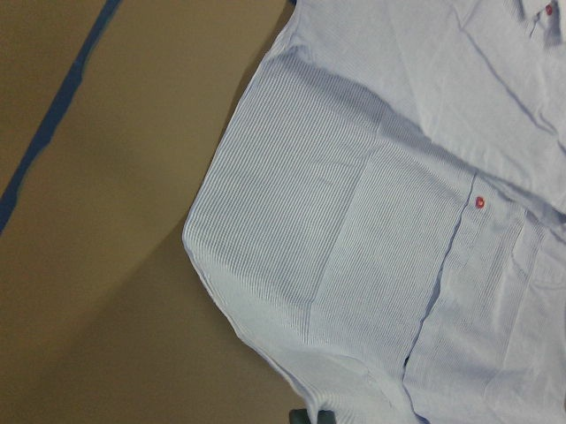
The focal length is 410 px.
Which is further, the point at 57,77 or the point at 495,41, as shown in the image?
the point at 495,41

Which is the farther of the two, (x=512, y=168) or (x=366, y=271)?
(x=512, y=168)

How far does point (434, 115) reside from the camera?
393 mm

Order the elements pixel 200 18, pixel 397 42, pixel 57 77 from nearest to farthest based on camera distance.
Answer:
1. pixel 57 77
2. pixel 200 18
3. pixel 397 42

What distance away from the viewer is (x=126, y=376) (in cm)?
30.0

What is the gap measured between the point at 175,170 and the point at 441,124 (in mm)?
256

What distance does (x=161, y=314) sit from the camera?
30.6 centimetres

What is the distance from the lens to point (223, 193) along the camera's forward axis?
317 mm

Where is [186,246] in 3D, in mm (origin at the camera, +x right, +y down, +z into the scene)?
(-73, 24, 308)

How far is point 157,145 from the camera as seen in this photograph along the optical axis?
0.969 ft

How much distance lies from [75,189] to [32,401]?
0.482 ft

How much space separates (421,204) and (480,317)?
0.477 feet

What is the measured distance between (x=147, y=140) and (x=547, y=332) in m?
0.489

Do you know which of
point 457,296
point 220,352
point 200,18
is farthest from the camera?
point 457,296

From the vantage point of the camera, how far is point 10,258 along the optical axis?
0.266m

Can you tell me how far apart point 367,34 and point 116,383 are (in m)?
0.345

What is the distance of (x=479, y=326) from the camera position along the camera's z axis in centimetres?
42.9

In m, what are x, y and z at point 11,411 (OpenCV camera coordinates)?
(-0.181, 0.132, 0.272)

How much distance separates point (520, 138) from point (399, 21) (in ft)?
0.625

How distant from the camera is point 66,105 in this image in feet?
0.887

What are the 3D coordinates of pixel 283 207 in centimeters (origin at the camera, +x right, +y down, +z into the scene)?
(0.0, -0.6, 33.7)

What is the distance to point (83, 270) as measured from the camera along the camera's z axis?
28.3cm

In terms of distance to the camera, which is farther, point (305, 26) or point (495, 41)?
point (495, 41)
